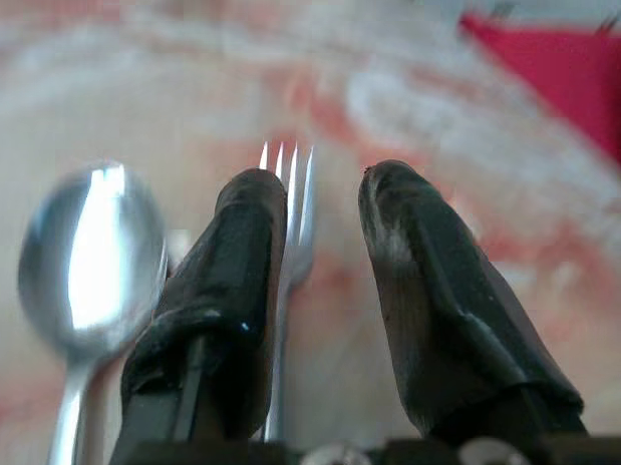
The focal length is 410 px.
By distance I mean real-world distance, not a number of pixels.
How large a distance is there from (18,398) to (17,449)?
0.034 ft

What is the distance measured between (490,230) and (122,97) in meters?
0.176

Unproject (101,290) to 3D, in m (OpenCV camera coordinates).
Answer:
(-0.054, 0.015, 0.104)

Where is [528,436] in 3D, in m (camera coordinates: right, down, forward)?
(0.033, 0.031, 0.061)

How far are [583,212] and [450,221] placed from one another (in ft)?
0.495

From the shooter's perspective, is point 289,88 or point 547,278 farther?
point 289,88

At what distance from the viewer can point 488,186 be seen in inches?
7.38

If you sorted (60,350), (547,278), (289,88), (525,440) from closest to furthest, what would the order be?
(525,440), (60,350), (547,278), (289,88)

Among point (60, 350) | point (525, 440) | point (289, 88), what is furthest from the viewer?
point (289, 88)

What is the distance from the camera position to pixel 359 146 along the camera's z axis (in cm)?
19.8

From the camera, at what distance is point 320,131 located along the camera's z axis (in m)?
0.200

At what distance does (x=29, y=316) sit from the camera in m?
0.101

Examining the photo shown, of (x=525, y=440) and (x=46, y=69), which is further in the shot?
(x=46, y=69)

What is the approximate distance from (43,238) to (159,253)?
0.030m

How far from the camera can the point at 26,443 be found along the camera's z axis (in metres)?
0.085

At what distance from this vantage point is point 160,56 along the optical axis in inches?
8.45

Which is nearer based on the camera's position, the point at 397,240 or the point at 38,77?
the point at 397,240

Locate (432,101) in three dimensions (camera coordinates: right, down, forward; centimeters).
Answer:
(7.5, -8.0, 24.3)

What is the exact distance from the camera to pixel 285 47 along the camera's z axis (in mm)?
248

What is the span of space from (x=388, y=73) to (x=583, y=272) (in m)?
0.165

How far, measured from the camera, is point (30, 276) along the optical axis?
0.344 feet

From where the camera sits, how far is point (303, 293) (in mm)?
118

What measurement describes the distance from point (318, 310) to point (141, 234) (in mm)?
57
